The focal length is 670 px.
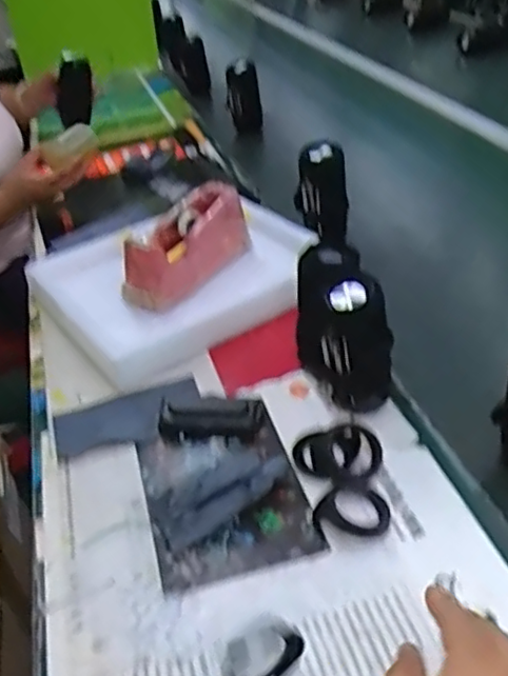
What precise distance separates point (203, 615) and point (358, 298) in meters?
0.31

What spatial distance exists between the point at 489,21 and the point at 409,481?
6.552 feet

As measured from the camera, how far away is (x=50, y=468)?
67.7 cm

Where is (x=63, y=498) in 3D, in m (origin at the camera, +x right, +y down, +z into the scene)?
(-0.183, 0.154, 0.644)

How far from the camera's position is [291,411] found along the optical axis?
2.387 ft

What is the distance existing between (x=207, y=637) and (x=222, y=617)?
19 mm

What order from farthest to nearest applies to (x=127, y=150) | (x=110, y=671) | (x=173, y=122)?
1. (x=173, y=122)
2. (x=127, y=150)
3. (x=110, y=671)

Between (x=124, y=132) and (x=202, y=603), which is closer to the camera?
(x=202, y=603)

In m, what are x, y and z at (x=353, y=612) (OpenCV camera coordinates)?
(0.078, 0.216, 0.537)

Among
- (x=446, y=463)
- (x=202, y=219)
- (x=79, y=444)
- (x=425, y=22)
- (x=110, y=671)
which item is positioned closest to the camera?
(x=110, y=671)

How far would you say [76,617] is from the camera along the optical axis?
55.0cm

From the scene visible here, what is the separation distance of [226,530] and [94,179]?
3.058 ft

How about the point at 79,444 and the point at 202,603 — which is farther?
the point at 79,444

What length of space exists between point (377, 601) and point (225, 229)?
53.8cm

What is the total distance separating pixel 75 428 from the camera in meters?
0.73

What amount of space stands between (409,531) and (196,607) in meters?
0.19

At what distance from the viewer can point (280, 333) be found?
85.9cm

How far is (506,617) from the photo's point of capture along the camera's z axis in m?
0.52

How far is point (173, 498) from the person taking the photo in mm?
608

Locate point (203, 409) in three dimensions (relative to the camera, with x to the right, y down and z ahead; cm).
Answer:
(-5.1, 7.3, 68.7)

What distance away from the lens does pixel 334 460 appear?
647 millimetres

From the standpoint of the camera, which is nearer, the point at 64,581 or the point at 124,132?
the point at 64,581

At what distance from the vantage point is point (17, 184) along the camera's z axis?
112.1 cm
